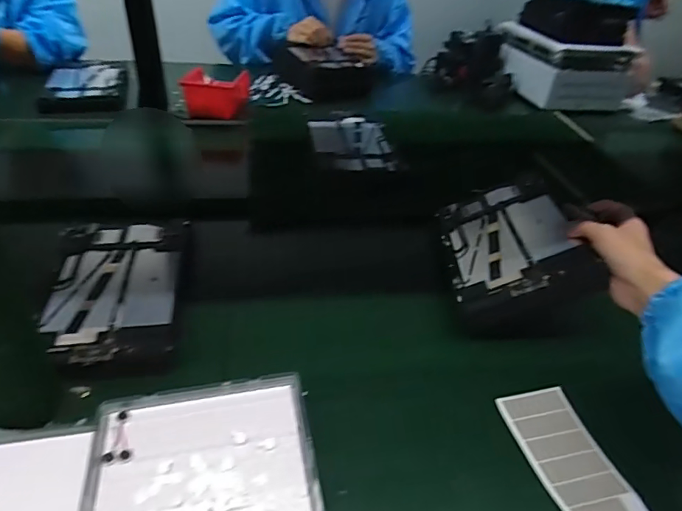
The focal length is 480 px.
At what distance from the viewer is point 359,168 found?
77.0 cm

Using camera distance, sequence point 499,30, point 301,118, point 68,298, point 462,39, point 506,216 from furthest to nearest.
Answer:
point 462,39
point 499,30
point 301,118
point 506,216
point 68,298

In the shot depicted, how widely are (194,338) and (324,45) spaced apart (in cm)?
95.6

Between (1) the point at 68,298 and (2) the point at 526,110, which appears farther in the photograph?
(2) the point at 526,110

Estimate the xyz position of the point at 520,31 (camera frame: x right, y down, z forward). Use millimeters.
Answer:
(463, -579, 1246)

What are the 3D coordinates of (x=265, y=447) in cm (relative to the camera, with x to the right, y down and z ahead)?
(-6.1, 15.3, 38.0)

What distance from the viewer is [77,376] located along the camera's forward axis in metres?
0.438

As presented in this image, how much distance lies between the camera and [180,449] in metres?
0.373

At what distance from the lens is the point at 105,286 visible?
0.537 m

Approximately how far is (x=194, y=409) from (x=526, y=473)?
0.961 ft

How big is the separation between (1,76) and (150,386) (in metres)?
1.094

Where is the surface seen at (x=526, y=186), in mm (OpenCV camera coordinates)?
(251, -94, 657)

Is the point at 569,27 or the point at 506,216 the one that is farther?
the point at 569,27

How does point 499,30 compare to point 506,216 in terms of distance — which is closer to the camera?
point 506,216

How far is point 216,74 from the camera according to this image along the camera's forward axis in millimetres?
1362

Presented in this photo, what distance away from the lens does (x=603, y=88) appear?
1.129 m

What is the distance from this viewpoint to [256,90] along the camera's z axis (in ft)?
3.727

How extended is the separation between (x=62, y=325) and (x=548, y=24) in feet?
3.962

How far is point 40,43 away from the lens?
43.04 inches

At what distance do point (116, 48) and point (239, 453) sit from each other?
1.257 metres

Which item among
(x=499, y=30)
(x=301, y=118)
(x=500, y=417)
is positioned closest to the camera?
(x=500, y=417)

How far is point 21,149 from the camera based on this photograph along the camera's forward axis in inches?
51.82

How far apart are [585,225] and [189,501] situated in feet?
1.505
